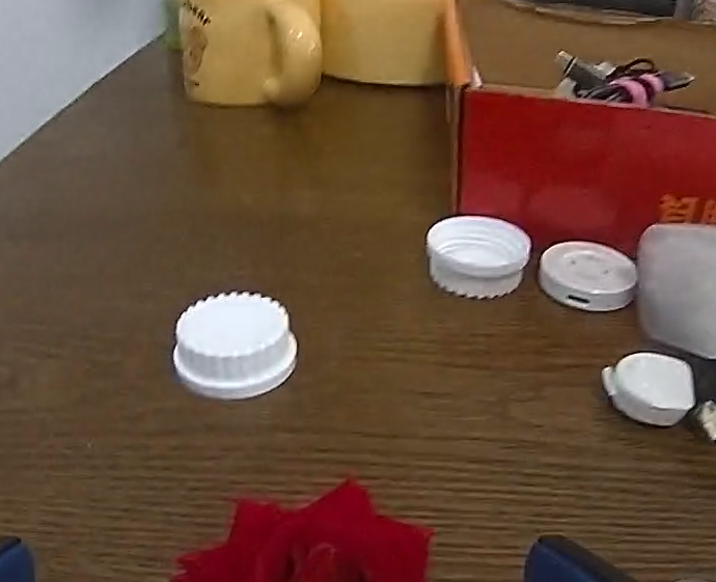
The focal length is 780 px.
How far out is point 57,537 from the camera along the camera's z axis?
0.195 metres

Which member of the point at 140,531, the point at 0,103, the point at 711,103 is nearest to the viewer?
the point at 140,531

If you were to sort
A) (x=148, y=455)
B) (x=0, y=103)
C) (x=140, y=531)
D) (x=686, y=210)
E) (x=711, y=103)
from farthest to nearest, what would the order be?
1. (x=0, y=103)
2. (x=711, y=103)
3. (x=686, y=210)
4. (x=148, y=455)
5. (x=140, y=531)

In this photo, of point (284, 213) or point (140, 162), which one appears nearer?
point (284, 213)

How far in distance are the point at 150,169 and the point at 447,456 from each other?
0.258 meters

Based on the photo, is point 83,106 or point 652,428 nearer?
point 652,428

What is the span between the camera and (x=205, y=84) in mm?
495

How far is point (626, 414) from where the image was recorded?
236mm

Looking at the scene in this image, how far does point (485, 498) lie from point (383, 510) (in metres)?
0.029

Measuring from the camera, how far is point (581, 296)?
0.290m

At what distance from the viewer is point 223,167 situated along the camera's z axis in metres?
0.408

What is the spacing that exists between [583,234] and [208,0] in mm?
285

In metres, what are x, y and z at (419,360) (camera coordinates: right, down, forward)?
(0.021, 0.024, 0.264)

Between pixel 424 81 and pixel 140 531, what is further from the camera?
pixel 424 81

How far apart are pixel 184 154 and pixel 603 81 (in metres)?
0.231

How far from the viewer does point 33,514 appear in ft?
0.660

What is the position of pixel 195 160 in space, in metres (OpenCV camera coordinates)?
(-0.089, -0.073, 0.420)

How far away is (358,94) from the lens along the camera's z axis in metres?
0.512

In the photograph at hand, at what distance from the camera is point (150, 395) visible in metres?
0.248

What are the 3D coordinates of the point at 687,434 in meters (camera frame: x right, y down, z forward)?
(0.107, 0.044, 0.232)

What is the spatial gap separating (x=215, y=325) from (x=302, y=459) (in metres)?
0.057

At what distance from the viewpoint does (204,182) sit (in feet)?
1.283

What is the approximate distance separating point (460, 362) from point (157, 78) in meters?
0.393
